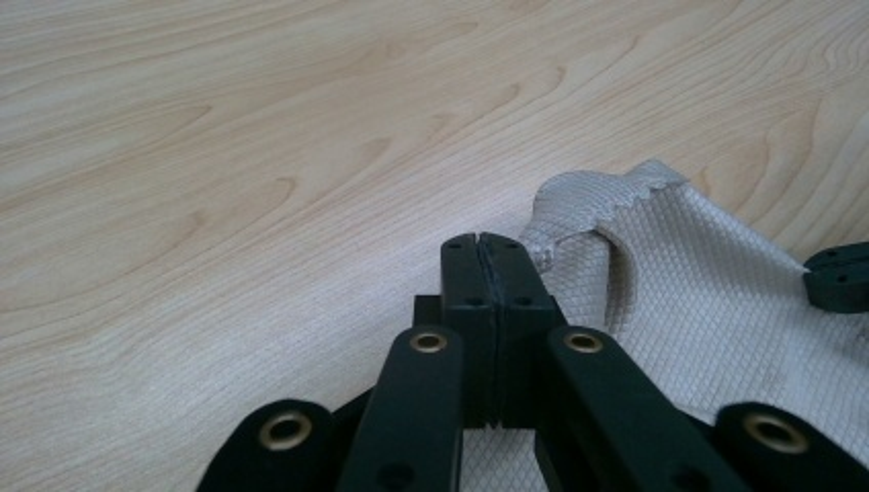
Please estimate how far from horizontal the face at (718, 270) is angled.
46°
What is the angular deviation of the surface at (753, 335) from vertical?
85°
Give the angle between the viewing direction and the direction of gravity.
30°
